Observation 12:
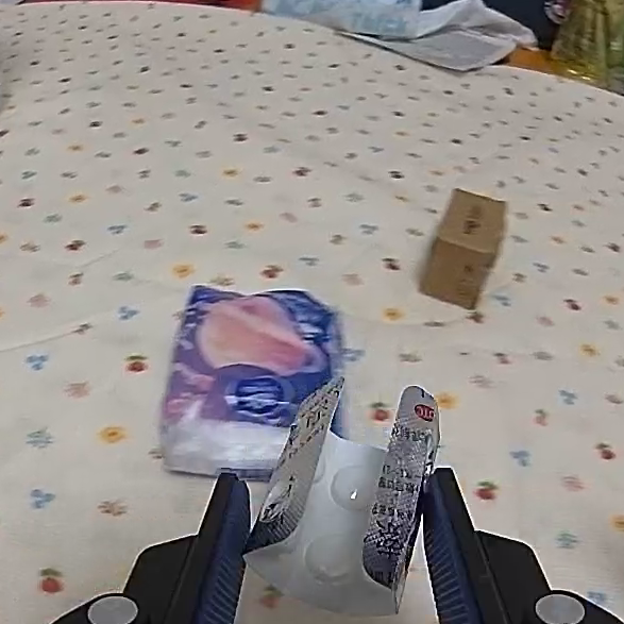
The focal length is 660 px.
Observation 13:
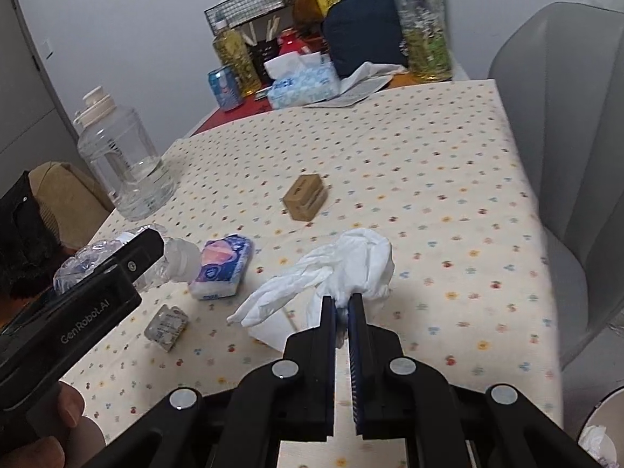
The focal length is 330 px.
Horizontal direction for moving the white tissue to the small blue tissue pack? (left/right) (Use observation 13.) left
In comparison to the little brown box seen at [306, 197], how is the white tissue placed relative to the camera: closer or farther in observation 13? closer
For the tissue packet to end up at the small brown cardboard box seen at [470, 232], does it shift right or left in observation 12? right
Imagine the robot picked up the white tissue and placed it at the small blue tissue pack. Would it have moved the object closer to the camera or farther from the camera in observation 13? farther
